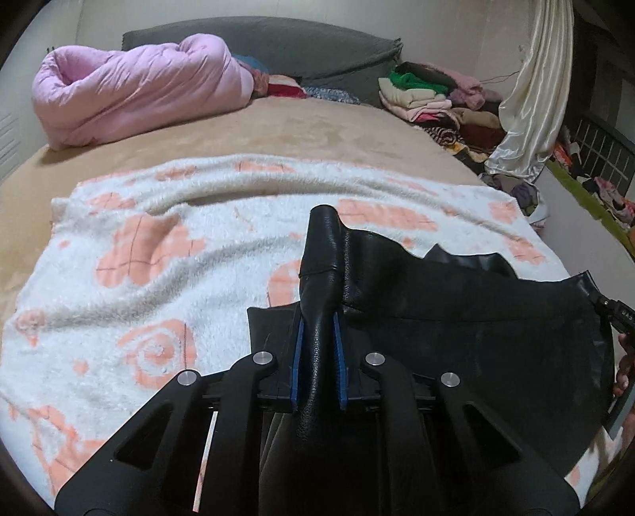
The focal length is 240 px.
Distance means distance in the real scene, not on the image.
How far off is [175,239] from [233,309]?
0.11m

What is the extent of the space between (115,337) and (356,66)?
1865 millimetres

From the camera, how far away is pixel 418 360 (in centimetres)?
15.0

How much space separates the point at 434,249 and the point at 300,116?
0.75 m

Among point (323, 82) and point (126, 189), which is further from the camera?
point (323, 82)

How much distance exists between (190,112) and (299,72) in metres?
1.10

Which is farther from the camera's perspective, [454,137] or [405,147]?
[454,137]

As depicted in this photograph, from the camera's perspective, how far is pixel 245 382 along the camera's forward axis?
6.3cm

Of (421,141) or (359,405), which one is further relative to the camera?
(421,141)

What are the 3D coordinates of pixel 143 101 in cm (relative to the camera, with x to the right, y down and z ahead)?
(-48.4, -42.3, 45.0)

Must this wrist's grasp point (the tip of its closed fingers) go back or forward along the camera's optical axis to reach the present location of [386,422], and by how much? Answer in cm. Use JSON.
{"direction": "back", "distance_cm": 8.1}

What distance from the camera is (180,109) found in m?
0.55

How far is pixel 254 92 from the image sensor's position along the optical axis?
3.218ft

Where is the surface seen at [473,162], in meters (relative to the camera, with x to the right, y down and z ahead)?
(1.010, -0.588, 1.273)

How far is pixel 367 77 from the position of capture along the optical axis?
1379 mm

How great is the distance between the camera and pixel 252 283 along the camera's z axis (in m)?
0.22

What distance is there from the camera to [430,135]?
1.21m

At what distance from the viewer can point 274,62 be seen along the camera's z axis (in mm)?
1244

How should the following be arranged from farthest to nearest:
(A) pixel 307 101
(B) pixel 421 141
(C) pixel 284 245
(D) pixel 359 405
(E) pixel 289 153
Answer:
(A) pixel 307 101
(B) pixel 421 141
(E) pixel 289 153
(C) pixel 284 245
(D) pixel 359 405

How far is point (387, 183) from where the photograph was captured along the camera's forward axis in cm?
40.4

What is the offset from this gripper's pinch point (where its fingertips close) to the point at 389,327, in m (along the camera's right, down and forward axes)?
(0.050, 0.017, 0.031)

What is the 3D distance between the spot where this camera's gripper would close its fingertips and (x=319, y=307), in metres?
0.02

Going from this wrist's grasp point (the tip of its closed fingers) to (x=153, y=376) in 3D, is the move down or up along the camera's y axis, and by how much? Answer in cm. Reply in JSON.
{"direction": "down", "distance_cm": 5.3}

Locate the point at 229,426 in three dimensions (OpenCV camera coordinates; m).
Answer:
(-0.022, 0.042, 0.046)

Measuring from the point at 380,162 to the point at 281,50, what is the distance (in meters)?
1.39

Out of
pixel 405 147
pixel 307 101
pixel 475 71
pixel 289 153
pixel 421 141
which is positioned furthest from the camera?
pixel 475 71

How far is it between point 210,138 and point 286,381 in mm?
585
